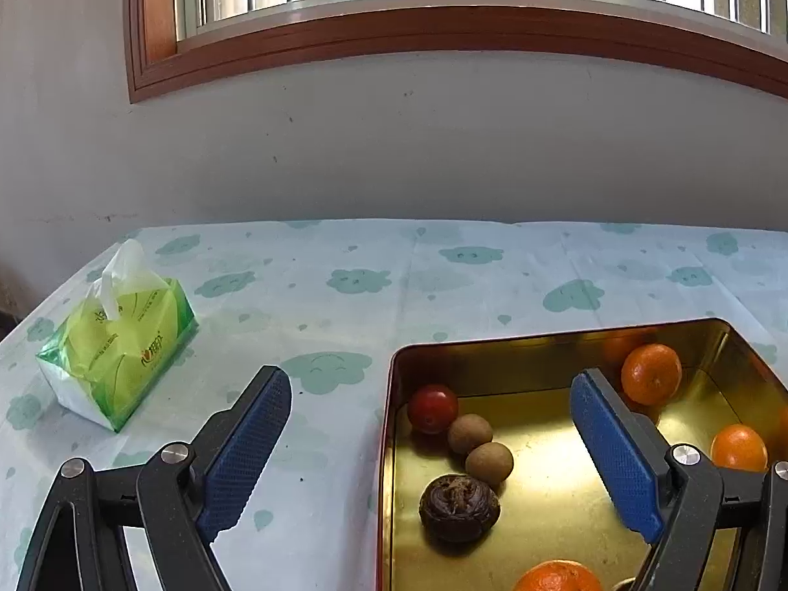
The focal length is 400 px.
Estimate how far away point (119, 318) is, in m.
0.231
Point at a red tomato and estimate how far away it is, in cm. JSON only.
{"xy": [432, 408], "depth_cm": 21.4}
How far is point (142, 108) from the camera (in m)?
0.594
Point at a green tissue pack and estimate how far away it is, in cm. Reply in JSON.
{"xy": [120, 345], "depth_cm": 22.3}
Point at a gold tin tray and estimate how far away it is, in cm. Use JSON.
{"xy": [557, 338], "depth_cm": 23.1}
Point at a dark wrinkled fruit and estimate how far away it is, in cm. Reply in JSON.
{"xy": [458, 507], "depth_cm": 15.9}
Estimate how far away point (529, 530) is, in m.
0.166
